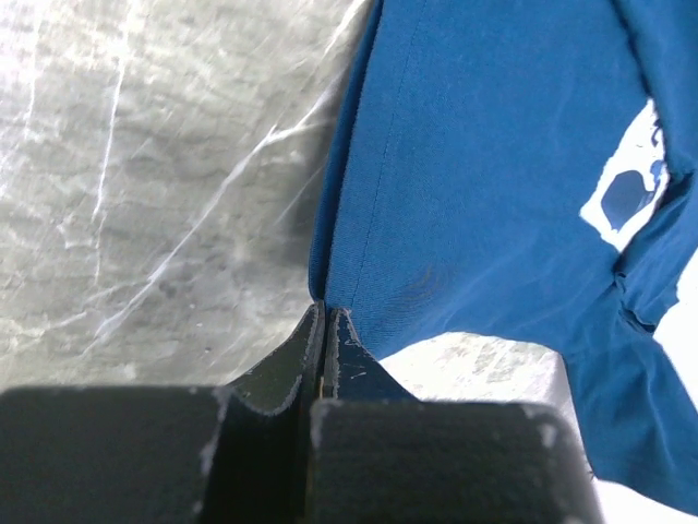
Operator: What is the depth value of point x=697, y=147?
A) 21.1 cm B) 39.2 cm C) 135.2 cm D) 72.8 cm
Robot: B)
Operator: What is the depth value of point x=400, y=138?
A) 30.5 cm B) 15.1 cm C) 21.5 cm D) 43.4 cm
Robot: C)
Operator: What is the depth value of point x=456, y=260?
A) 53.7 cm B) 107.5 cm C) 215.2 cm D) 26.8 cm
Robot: D)
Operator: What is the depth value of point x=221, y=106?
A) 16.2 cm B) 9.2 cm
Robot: A)
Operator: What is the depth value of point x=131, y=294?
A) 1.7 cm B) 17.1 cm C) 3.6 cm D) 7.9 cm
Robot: B)
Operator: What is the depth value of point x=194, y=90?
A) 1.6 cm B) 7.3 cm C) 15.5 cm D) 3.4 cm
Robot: C)
